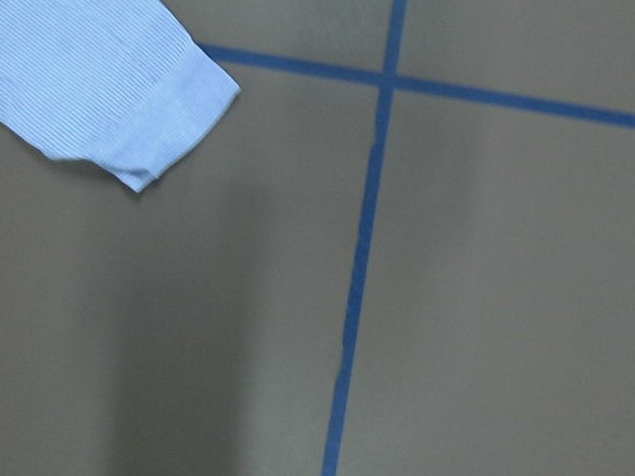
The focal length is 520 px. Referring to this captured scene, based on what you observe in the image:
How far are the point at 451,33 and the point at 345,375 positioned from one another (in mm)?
248

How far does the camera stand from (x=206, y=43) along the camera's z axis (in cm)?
36.2

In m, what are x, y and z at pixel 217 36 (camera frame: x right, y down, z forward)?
(-0.069, -0.139, 0.363)

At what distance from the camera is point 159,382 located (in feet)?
1.147

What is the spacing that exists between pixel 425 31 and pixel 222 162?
0.169 meters

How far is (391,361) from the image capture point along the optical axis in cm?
35.6

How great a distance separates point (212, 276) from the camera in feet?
1.162

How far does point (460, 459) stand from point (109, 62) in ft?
1.191

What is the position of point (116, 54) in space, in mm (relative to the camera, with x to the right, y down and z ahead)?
(-138, -126, 360)

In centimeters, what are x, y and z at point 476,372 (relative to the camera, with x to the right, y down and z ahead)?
(10.9, 9.3, 35.7)

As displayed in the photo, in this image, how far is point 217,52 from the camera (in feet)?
1.189

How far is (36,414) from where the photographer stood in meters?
0.346

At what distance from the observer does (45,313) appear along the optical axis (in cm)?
34.9

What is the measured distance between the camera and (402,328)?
0.357 meters

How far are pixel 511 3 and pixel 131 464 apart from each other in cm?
41.1

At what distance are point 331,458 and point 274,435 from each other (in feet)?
0.135

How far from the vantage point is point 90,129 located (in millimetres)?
351

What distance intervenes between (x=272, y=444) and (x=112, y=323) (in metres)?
0.136
